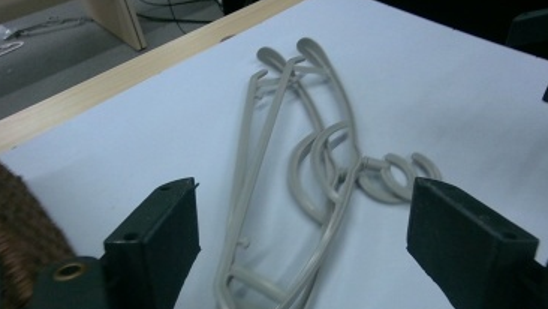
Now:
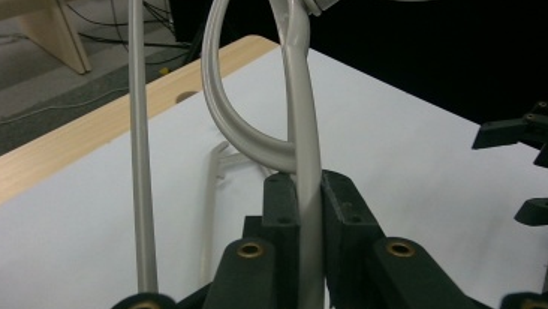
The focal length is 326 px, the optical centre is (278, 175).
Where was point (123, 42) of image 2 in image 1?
[176, 20]
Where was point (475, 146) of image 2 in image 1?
[515, 42]
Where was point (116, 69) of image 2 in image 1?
hidden
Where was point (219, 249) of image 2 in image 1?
[254, 159]
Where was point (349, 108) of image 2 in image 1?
[389, 45]
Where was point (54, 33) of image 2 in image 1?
[115, 13]
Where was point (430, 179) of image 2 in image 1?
[472, 107]
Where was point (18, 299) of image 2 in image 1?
[83, 187]
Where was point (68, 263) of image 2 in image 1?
[122, 163]
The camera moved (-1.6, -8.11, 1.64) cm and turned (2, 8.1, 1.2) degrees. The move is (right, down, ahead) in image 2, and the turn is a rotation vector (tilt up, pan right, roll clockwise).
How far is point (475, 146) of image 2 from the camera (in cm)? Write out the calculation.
Match in image 1: (515, 42)
Lens distortion: small
With the camera's turn undone = (515, 42) rotated by (-2, -8.1, -1.2) degrees = (446, 62)
Shift in y = 62 - 146 = -84 px
Pixels from centre = 62 - 175 = -113 px
Depth = (focal length · move down - pixels from centre · move ahead) / shift = (326 · (-8.11) - (-113) · 1.64) / (-84) = (-2643.86 - (-185.32)) / (-84) = -2458.54 / (-84) = 29.3 cm
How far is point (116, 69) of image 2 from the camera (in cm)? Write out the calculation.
Match in image 1: hidden, so can't triangulate
Depth ≈ 164.9 cm
